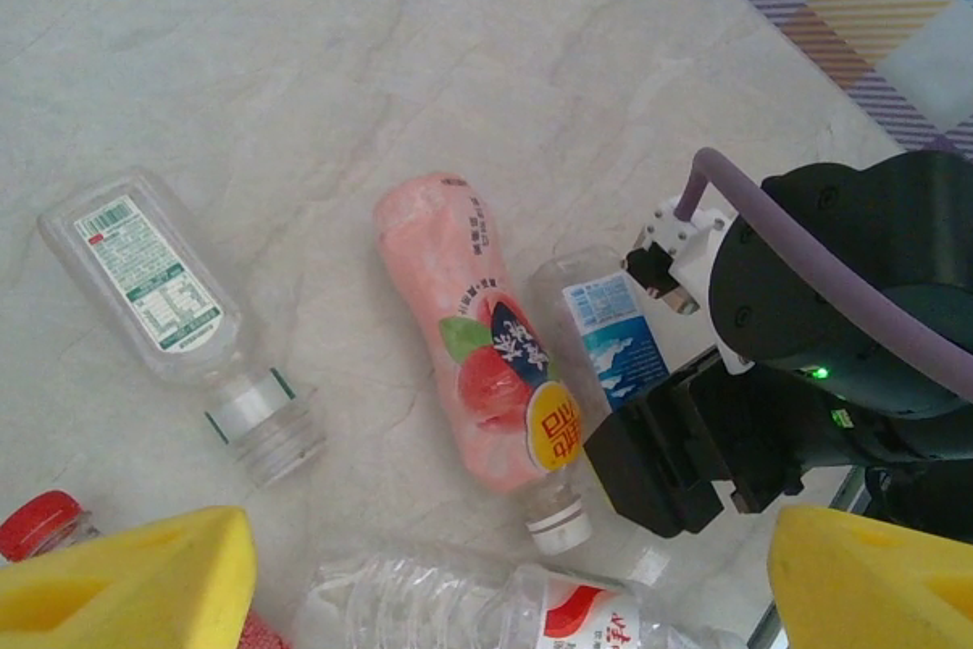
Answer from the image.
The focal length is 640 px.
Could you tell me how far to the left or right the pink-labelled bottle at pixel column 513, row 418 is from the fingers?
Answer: right by 0.3 cm
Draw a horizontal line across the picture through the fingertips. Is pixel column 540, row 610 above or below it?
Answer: below
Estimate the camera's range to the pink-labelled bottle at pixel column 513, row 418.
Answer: approximately 30.8 cm
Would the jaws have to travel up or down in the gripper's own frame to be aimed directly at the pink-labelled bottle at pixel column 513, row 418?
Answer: down
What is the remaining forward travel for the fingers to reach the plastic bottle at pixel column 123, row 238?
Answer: approximately 20.1 cm
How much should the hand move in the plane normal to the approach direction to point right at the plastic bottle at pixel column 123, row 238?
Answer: left by 17.4 cm, down by 2.7 cm
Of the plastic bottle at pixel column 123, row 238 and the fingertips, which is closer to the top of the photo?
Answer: the plastic bottle at pixel column 123, row 238
